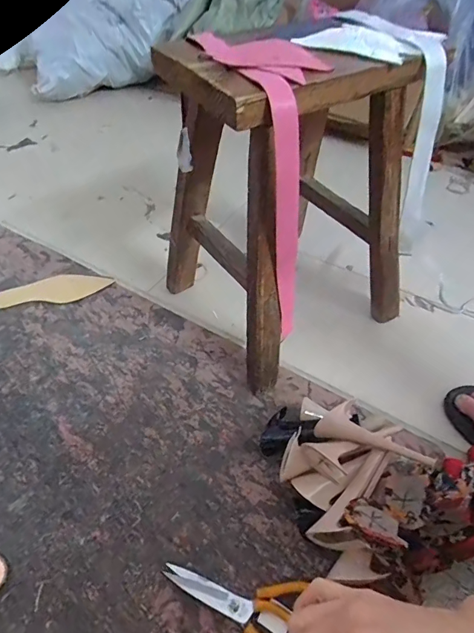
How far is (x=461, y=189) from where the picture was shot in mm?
1102

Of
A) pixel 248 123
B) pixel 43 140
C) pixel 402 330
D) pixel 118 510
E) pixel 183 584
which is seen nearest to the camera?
pixel 248 123

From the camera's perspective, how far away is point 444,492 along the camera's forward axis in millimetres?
527

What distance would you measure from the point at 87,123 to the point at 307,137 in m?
0.944

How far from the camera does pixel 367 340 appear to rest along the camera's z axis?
0.757 m

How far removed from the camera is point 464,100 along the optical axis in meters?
1.087

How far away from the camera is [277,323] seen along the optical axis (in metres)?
0.604

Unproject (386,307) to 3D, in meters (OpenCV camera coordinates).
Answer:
(0.272, -0.017, 0.752)

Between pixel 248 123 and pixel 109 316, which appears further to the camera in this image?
pixel 109 316

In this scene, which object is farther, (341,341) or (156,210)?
(156,210)

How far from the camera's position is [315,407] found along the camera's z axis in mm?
592

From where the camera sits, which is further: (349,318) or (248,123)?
(349,318)

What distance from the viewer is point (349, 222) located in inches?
27.66

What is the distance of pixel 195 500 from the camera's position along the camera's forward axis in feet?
1.815

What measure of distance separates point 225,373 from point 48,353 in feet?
1.025

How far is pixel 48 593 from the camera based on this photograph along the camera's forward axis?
483 mm

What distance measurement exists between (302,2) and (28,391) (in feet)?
4.387

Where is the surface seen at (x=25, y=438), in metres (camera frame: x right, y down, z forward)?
(-0.313, 0.180, 0.609)

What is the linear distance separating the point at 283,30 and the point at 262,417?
4.307 ft

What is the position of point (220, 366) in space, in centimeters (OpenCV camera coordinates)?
(-2.8, 8.5, 70.2)

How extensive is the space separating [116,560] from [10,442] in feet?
0.782

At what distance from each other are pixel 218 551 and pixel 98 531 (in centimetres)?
15.5

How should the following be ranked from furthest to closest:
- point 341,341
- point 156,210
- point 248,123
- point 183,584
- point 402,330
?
point 156,210 > point 402,330 > point 341,341 > point 183,584 > point 248,123
